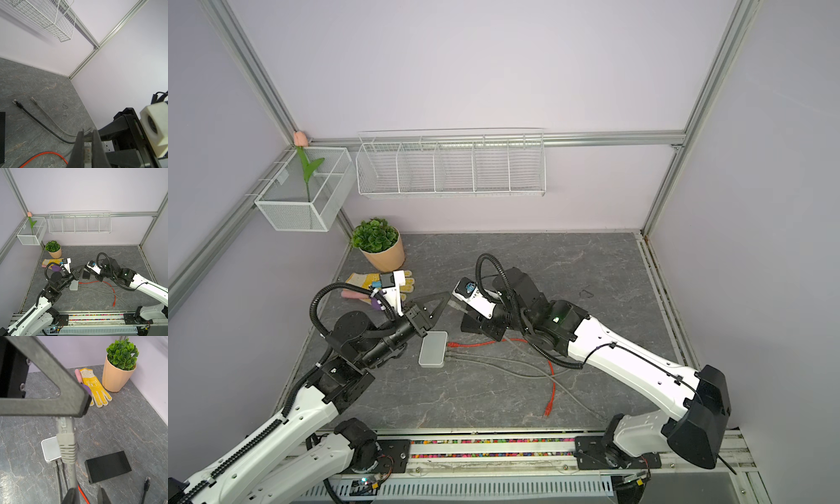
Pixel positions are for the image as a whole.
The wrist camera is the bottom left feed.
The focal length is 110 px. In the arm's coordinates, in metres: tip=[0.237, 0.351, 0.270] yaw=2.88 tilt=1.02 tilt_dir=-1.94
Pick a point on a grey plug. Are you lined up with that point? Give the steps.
Grey plug: at (65, 433)
Spot straight below the gripper: (68, 500)
Gap right in the picture ≈ -0.019 m
Gap up in the picture ≈ 0.030 m
Picture right, in the arm's axes = (cos(yaw), sin(yaw)) = (cos(2.88), sin(2.88)) = (-0.966, 0.259)
Picture up, in the arm's axes = (-sin(yaw), cos(yaw)) = (-0.259, -0.966)
Move = gap right × picture right + gap up × picture up = -0.019 × (-0.966, 0.259) + 0.030 × (-0.259, -0.966) = (0.011, -0.034) m
Target = tip + move = (0.237, 0.351) + (0.011, -0.034) = (0.248, 0.317) m
Distance to move = √(0.011² + (-0.034)²) = 0.036 m
Lined up (within 0.02 m)? 0.036 ≥ 0.02, so no
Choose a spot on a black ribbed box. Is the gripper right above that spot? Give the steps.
Black ribbed box: at (108, 467)
Spot straight below the gripper: (68, 500)
Gap right in the picture ≈ 0.117 m
Gap up in the picture ≈ 0.083 m
Picture right, in the arm's axes = (cos(yaw), sin(yaw)) = (cos(2.88), sin(2.88)) = (-0.966, 0.259)
Picture up, in the arm's axes = (-sin(yaw), cos(yaw)) = (-0.259, -0.966)
Move = gap right × picture right + gap up × picture up = 0.117 × (-0.966, 0.259) + 0.083 × (-0.259, -0.966) = (-0.135, -0.050) m
Target = tip + move = (0.237, 0.351) + (-0.135, -0.050) = (0.102, 0.301) m
Distance to move = √((-0.135)² + (-0.050)²) = 0.144 m
Lined up (within 0.02 m)? 0.144 ≥ 0.02, so no
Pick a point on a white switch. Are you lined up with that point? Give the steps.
White switch: at (50, 449)
Spot straight below the gripper: (68, 500)
Gap right in the picture ≈ -0.066 m
Gap up in the picture ≈ 0.129 m
Picture right, in the arm's axes = (cos(yaw), sin(yaw)) = (cos(2.88), sin(2.88)) = (-0.966, 0.259)
Picture up, in the arm's axes = (-sin(yaw), cos(yaw)) = (-0.259, -0.966)
Move = gap right × picture right + gap up × picture up = -0.066 × (-0.966, 0.259) + 0.129 × (-0.259, -0.966) = (0.030, -0.142) m
Target = tip + move = (0.237, 0.351) + (0.030, -0.142) = (0.267, 0.209) m
Distance to move = √(0.030² + (-0.142)²) = 0.145 m
Lined up (within 0.02 m)? 0.145 ≥ 0.02, so no
